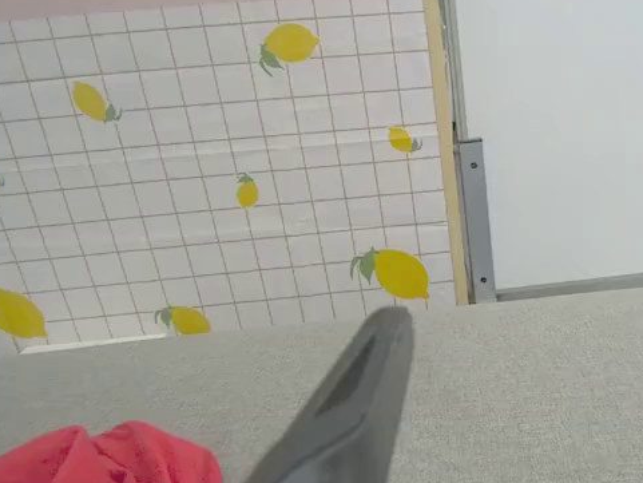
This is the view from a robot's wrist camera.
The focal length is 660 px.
[request] Measure the straight-line distance from the spot at (622,212) to the spot at (142,24). I need it in mm.
[reply] roughly 818 mm
[request] I'm trying to figure out if the spot at (242,367) or the spot at (622,212) is closer to the camera. Which?
[reply] It's the spot at (242,367).
[request] Which one is deeper in the image, the spot at (333,459) or the spot at (636,78)?
[reply] That would be the spot at (636,78).
[request] the camera and the spot at (142,24) less than 700 mm apart?
[reply] No
[request] distance camera the spot at (3,396)
I need it in mm.
[reply] It's 512 mm away.
